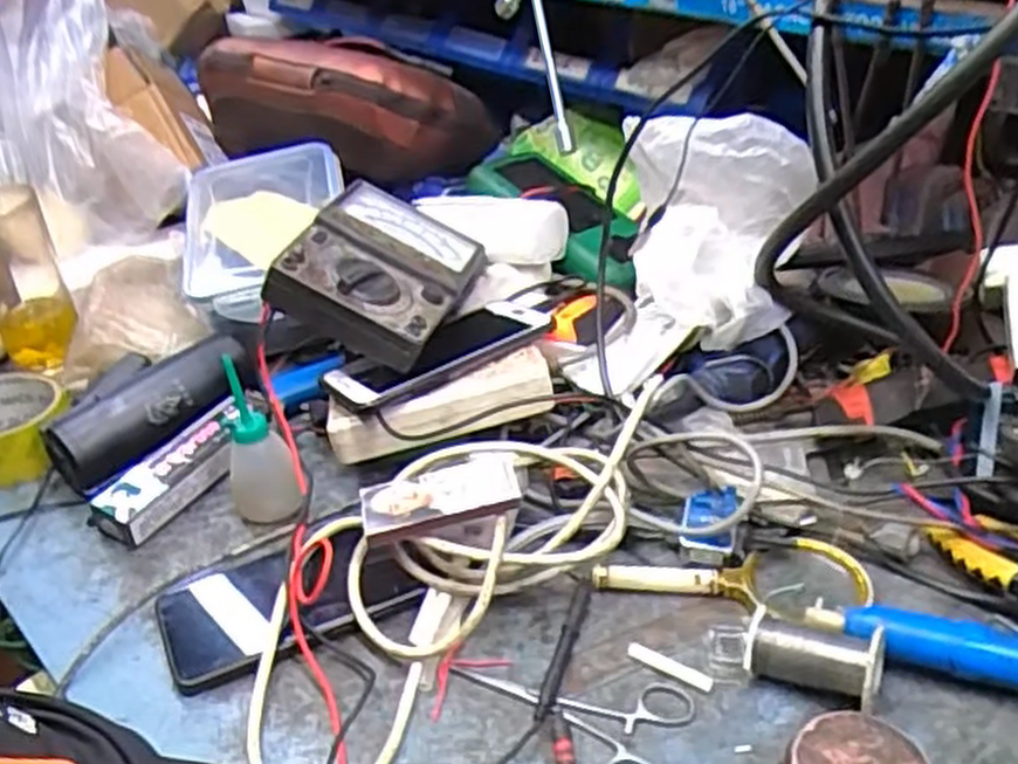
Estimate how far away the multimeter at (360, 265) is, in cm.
66.6
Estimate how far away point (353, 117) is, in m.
0.780
